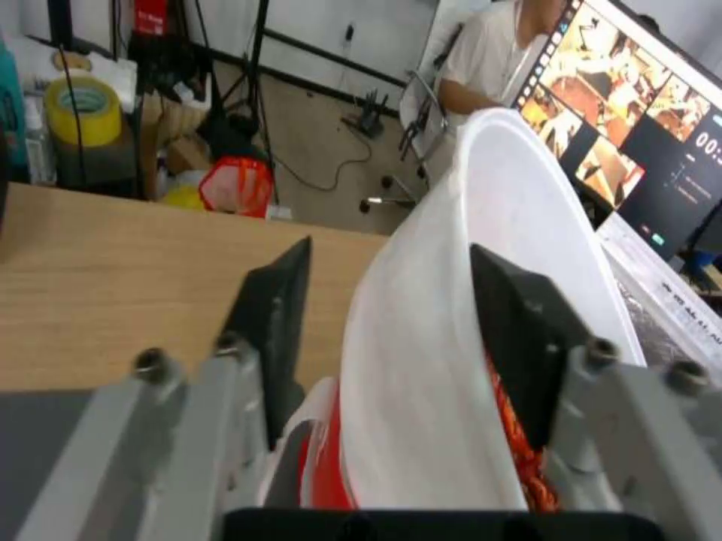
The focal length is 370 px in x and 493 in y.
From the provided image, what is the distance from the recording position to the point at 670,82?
41.63 inches

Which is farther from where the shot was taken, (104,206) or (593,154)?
(593,154)

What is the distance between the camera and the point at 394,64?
2983 millimetres

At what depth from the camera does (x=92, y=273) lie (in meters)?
0.471

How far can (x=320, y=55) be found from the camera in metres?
2.666

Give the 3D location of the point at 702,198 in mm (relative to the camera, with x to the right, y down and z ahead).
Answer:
(1045, -164, 1095)

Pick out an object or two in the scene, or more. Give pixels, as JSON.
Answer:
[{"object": "bowl", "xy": [421, 361]}]

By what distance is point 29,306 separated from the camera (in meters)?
0.417

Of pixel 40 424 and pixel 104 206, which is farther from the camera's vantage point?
pixel 104 206

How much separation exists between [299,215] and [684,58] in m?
1.632

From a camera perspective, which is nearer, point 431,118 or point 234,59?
point 431,118

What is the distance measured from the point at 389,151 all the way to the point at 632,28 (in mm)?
1939

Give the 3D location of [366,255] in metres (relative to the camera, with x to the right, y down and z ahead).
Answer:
(0.014, -0.024, 0.724)

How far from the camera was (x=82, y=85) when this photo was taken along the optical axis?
0.749 meters

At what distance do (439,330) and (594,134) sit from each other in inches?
51.16

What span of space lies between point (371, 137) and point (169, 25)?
1481 millimetres

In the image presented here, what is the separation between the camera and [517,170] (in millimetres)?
192

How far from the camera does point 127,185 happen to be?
2.626ft
